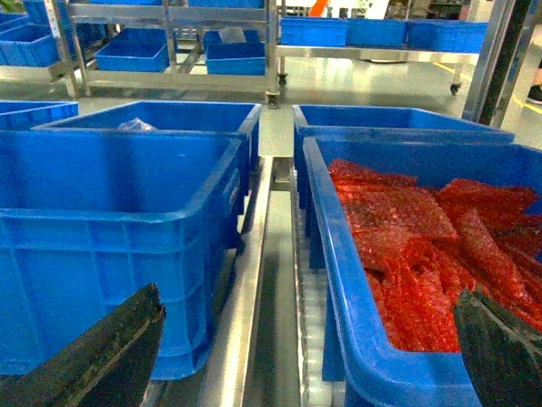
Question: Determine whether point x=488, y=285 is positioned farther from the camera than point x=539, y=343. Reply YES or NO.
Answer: YES

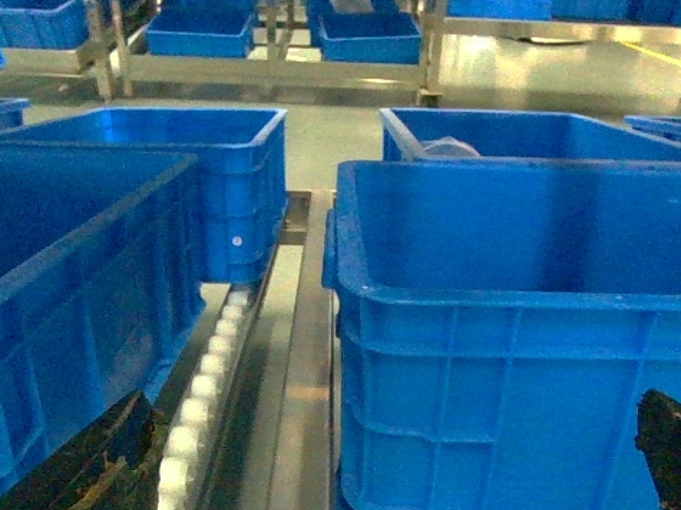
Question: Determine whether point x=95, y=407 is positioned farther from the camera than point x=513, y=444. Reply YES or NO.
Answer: YES

